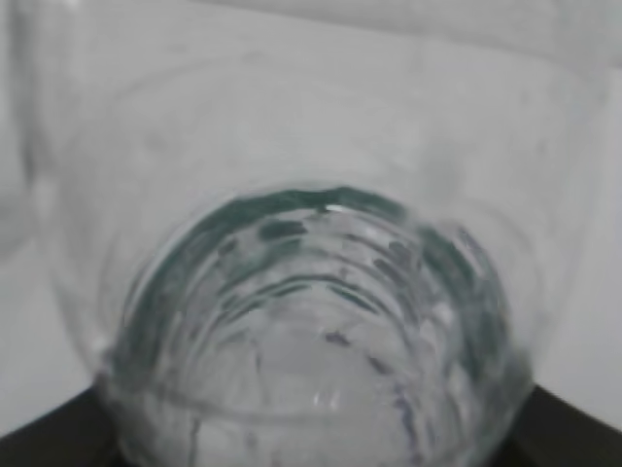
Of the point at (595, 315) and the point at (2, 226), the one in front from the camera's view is the point at (595, 315).
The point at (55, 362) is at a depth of 227 mm.
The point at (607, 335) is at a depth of 219 mm.
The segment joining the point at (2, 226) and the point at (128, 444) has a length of 286 mm.
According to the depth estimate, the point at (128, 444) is 65 mm from the camera.
